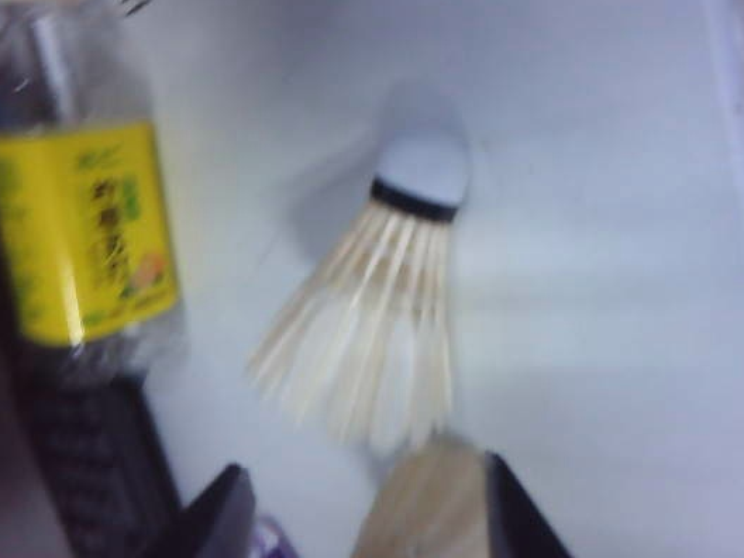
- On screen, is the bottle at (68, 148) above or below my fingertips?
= above
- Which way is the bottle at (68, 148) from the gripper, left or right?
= left
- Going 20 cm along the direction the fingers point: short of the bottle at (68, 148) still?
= no
